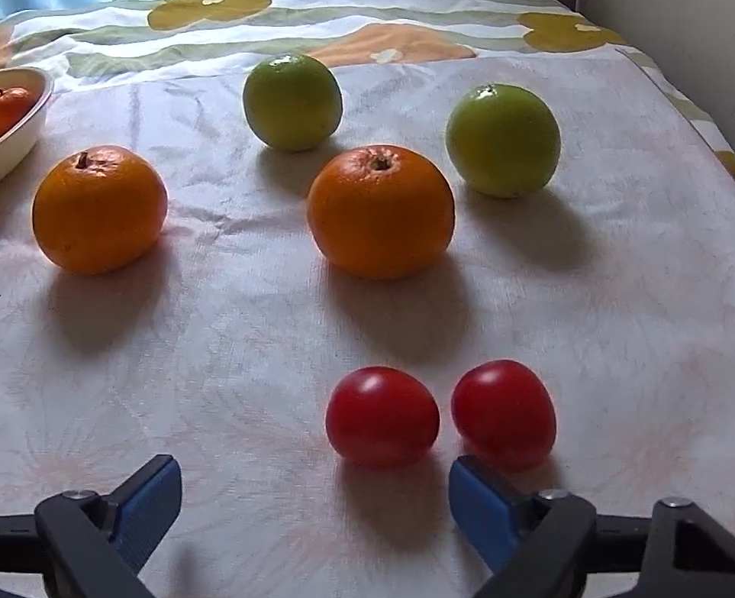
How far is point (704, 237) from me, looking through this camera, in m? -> 0.247
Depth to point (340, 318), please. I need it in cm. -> 21.7
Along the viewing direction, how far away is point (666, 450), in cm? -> 17.2
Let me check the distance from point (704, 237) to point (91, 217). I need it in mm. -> 282
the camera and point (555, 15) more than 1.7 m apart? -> no
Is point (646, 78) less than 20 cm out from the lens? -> no
